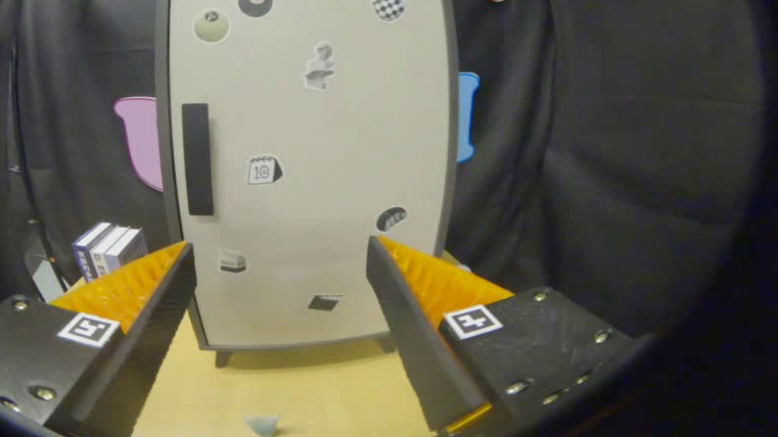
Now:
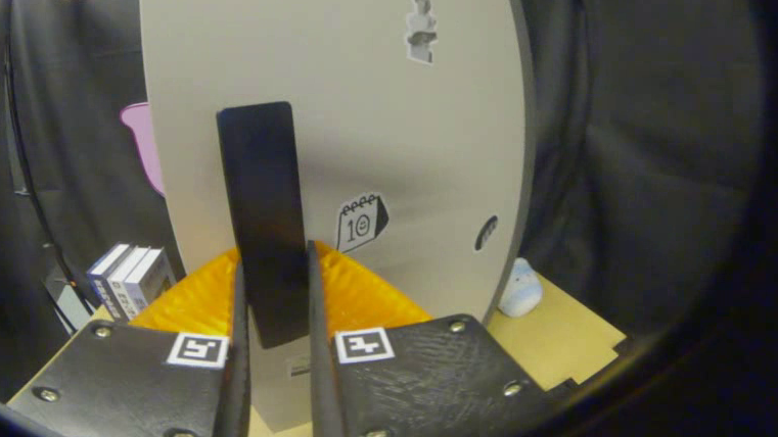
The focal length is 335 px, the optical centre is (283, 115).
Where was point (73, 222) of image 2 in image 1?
[59, 200]
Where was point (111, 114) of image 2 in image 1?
[106, 105]
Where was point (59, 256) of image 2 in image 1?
[42, 233]
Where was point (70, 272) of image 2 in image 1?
[50, 247]
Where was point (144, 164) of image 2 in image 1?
[130, 152]
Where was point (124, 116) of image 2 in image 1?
[117, 108]
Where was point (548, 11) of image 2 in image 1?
[517, 41]
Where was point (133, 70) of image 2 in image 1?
[129, 67]
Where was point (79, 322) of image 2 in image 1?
[48, 293]
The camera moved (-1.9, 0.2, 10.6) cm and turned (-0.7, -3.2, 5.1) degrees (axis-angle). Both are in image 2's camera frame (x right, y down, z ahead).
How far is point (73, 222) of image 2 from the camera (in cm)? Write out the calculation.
Same point in image 1: (59, 200)
Lens distortion: too large to triangulate
Estimated depth: about 75.9 cm
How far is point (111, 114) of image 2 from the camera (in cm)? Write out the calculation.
Same point in image 1: (106, 105)
Lens distortion: too large to triangulate
Estimated depth: about 75.9 cm
